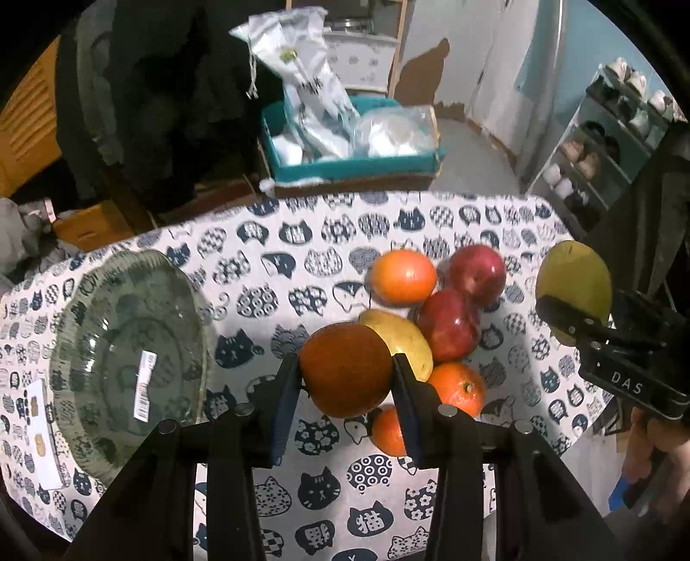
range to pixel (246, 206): 30 cm
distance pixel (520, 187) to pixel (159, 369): 165 cm
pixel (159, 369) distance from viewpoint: 22 cm
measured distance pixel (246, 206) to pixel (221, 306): 13 cm
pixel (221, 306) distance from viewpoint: 24 cm
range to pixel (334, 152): 45 cm
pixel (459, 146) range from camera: 126 cm
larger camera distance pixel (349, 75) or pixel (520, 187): pixel (520, 187)
